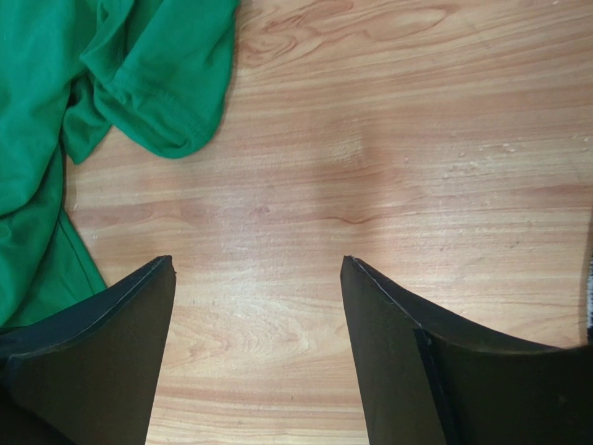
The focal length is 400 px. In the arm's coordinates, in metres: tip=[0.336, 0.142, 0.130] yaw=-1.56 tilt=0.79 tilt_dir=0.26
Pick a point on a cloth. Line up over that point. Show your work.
Cloth: pixel (25, 73)
Where the gripper would land: (302, 226)
Gap right in the image ≈ -0.184 m
Gap up in the image ≈ 0.104 m
Image right, in the arm's axes = (cos(yaw), sin(yaw)) = (cos(-1.56), sin(-1.56)) = (0.011, -1.000)
Image up, in the arm's axes = (-sin(yaw), cos(yaw)) = (1.000, 0.011)
Move = gap right × image right + gap up × image up = -0.184 × (0.011, -1.000) + 0.104 × (1.000, 0.011) = (0.102, 0.185) m
New position = tip + move = (0.336, 0.142) + (0.102, 0.185) = (0.438, 0.327) m
Distance to move = √(0.102² + 0.185²) = 0.211 m
Lined up already (within 0.02 m)? 0.211 ≥ 0.02, so no
